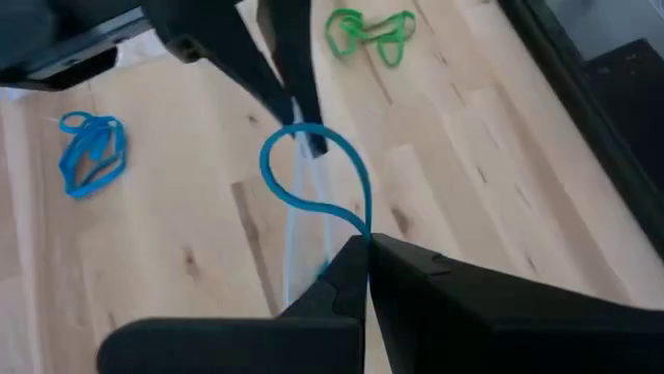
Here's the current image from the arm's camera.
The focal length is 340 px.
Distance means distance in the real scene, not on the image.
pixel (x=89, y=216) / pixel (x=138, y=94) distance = 12.5 centimeters
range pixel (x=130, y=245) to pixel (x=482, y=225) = 31.7 centimeters
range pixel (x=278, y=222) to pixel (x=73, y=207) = 17.9 centimeters
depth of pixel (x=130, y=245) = 28.5 centimeters
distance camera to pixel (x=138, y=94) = 32.8 centimeters
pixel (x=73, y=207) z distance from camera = 29.1 centimeters
